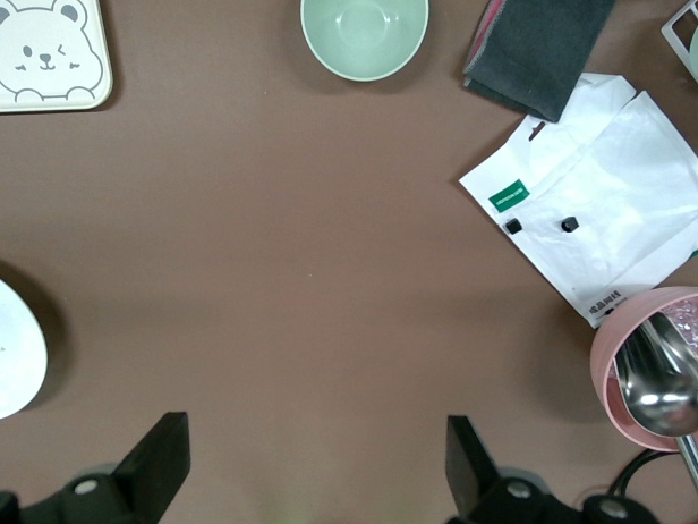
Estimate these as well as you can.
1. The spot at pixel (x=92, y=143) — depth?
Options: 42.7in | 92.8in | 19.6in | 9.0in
19.6in
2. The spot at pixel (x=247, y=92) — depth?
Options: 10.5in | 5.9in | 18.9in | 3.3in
18.9in
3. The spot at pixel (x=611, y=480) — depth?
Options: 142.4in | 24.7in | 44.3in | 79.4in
24.7in
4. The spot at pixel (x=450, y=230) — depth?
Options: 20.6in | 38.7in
20.6in
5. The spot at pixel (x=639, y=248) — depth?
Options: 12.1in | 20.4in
20.4in
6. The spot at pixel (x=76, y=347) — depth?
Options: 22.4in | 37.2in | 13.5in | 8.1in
22.4in
